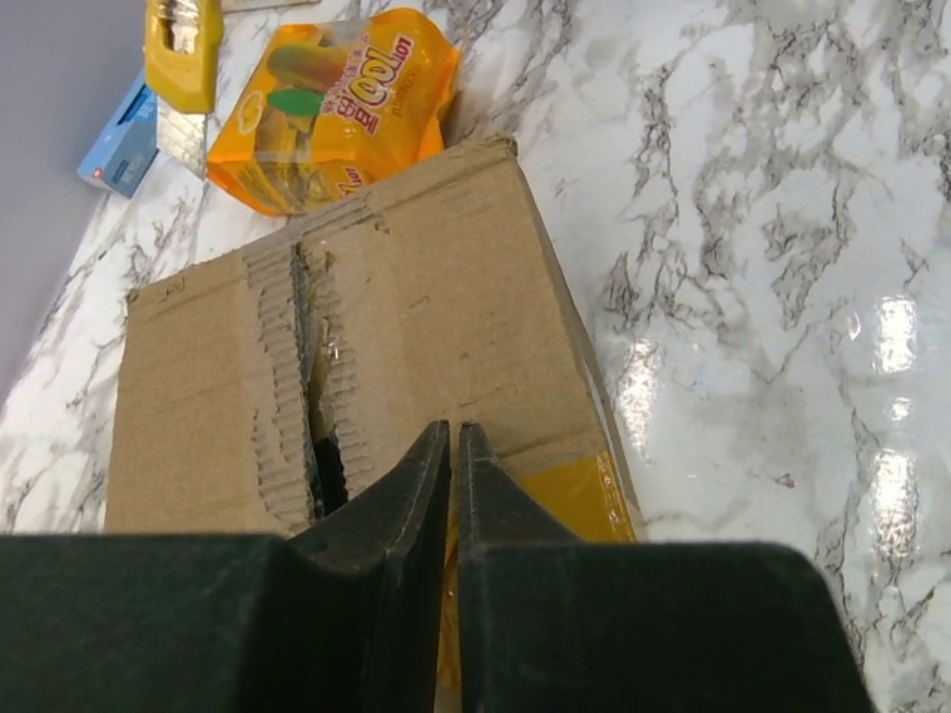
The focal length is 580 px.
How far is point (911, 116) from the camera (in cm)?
32.2
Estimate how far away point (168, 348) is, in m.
0.184
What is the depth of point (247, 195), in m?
0.430
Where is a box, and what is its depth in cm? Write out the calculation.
Location: (116, 162)
Endpoints: (107, 123), (155, 154)
Apparent span = sqrt((155 - 107)^2 + (154 - 123)^2) = 57 px
Physical span: about 4.9 cm
Depth = focal length * physical span / apparent span = 580 * 4.9 / 57 = 49.9 cm
